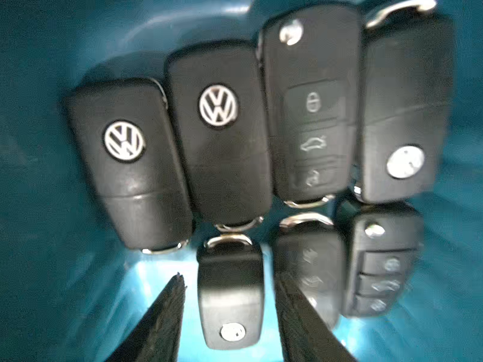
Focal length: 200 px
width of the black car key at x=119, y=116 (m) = 0.030
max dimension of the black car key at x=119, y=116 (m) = 0.061
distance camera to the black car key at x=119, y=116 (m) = 0.065
